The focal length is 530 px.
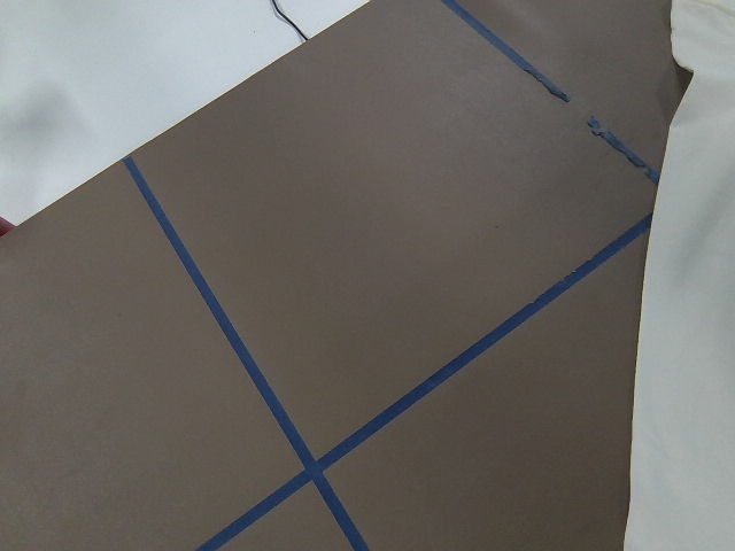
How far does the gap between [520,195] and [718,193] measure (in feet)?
0.562

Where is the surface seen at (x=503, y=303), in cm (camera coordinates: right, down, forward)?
(11.8, 2.2, 46.7)

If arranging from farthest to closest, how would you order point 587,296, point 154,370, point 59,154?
point 59,154 → point 154,370 → point 587,296

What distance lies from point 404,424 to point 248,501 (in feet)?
0.464

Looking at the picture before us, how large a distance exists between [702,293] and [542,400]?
163 mm

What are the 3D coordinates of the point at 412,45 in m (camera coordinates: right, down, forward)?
(0.050, -0.259, 0.592)

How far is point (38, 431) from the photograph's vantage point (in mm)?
484

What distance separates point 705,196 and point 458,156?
0.734 feet

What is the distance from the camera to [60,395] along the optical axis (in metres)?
0.494

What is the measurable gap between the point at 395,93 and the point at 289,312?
0.262 metres

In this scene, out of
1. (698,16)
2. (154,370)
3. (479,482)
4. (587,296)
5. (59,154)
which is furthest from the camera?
(59,154)

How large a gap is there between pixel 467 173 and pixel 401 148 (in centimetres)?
7.4

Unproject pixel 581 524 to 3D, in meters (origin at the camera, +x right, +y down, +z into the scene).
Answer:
(0.158, 0.182, 0.395)

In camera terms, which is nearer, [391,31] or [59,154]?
[391,31]

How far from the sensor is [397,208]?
0.518 meters

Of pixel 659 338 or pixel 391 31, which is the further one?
pixel 391 31

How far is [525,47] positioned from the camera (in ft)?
1.865

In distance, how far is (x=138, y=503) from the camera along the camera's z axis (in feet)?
1.466

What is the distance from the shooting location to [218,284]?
0.515m

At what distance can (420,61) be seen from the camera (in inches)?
22.88

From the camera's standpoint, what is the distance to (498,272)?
0.479 m

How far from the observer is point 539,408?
43.0cm

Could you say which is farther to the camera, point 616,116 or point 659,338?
point 616,116
